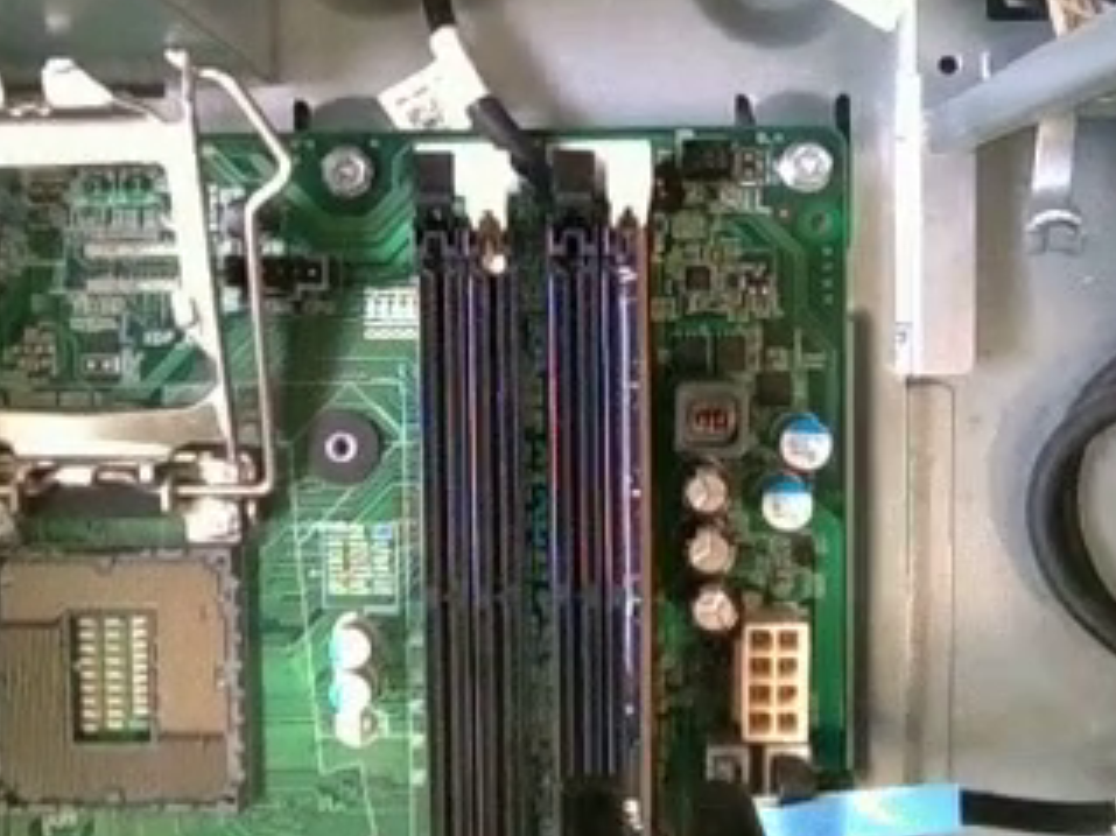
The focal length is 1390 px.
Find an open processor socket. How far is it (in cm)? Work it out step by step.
Location: (110, 655)
Opposite edges: (115, 557), (115, 802)
Span in pixels = 802 − 557 = 245 px
Real span ≈ 4.0 cm
Distance from the camera = focal length × real span / span in pixels = 1390 × 4.0 / 245 = 22.7 cm
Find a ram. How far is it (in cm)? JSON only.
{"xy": [645, 592], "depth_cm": 20.8}
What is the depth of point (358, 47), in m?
0.227
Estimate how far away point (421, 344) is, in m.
0.214
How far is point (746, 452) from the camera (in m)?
0.217
